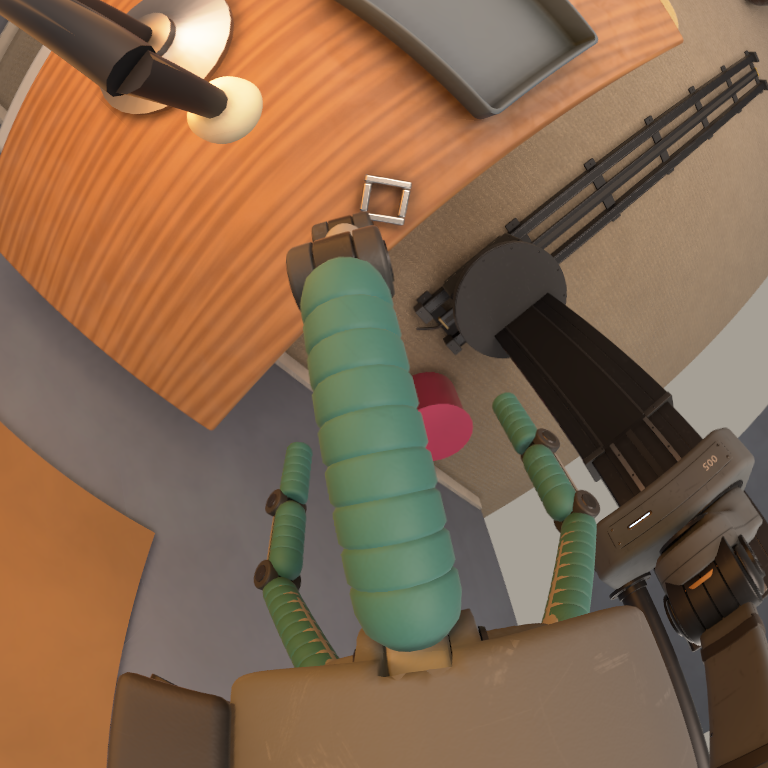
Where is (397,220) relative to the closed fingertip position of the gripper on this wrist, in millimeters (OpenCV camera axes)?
(14, -187, 192)

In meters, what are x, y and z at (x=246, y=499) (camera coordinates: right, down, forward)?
(-0.355, 0.298, 0.802)

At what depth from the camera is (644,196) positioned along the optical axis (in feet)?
3.557

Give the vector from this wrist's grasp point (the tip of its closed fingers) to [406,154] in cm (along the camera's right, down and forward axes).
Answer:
(2.4, -26.3, 16.0)

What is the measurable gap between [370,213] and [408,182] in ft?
0.189

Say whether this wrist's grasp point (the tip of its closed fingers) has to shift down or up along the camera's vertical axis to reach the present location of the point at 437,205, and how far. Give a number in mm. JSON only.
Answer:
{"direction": "up", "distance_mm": 214}

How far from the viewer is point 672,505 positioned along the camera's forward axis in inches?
12.67

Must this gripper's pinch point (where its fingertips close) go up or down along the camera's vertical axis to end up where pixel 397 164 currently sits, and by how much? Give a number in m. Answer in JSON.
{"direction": "up", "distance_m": 0.252}

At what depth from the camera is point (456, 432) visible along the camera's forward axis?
1393 millimetres

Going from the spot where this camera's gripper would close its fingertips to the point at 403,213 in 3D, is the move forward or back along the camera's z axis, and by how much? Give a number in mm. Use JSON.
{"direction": "forward", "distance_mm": 188}

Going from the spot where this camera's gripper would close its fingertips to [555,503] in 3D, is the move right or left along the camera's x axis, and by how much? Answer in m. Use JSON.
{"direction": "right", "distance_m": 0.071}

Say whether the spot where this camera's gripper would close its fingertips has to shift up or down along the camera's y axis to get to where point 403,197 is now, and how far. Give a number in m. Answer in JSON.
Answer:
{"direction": "up", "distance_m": 0.210}

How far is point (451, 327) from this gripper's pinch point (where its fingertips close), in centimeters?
127.0

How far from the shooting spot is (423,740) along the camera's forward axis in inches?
0.93

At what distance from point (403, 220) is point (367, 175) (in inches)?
2.69

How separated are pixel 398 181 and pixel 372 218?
0.054 metres

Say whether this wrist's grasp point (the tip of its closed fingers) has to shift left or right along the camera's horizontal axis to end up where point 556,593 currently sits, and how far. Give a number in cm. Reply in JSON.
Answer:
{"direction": "right", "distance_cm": 5.5}

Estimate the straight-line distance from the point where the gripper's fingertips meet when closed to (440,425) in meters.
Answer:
1.218

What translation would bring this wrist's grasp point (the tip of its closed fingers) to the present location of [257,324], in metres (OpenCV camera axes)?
(-0.174, -0.077, 0.264)

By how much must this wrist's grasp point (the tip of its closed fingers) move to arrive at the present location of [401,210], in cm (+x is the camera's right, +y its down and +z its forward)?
(1.8, -19.7, 18.6)
